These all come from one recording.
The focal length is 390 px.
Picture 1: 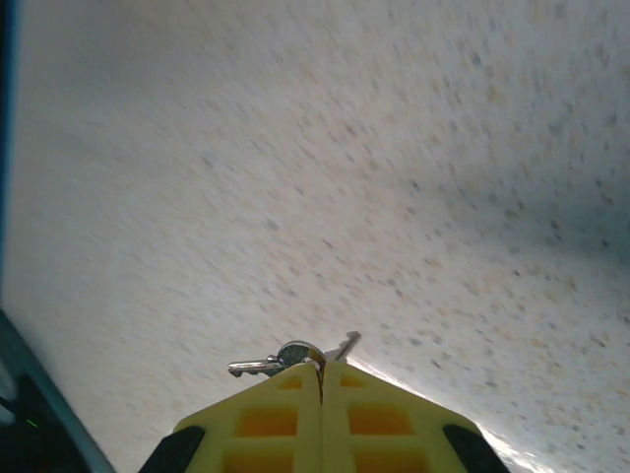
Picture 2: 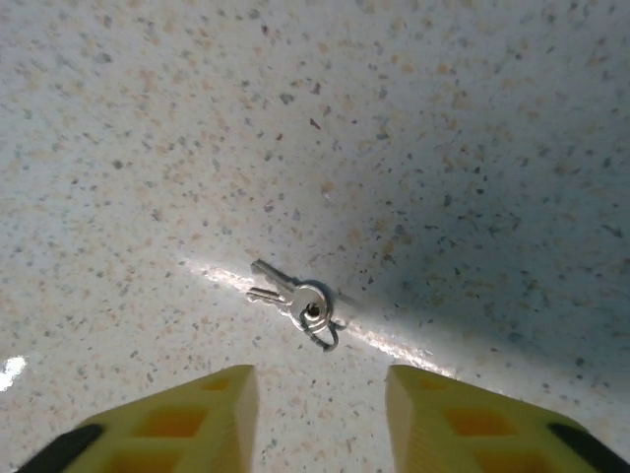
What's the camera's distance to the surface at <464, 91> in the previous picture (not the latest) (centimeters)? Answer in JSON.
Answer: {"result_cm": 14.8}
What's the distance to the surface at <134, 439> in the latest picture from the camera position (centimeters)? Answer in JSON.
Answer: {"result_cm": 6.1}
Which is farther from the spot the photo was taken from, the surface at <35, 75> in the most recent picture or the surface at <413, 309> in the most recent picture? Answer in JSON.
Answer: {"result": "surface at <35, 75> in the most recent picture"}
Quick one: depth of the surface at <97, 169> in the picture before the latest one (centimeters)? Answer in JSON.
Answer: {"result_cm": 35.2}
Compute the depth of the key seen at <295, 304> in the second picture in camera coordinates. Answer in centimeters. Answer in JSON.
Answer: {"result_cm": 13.1}
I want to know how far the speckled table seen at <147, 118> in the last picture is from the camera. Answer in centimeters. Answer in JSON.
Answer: {"result_cm": 13.4}
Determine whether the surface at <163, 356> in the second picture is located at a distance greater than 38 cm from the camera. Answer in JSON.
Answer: {"result": false}
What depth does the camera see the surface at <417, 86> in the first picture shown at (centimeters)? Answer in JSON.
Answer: {"result_cm": 16.0}
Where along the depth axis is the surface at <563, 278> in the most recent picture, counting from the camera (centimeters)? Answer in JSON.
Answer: {"result_cm": 10.5}
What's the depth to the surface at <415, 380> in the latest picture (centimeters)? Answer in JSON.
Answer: {"result_cm": 8.0}
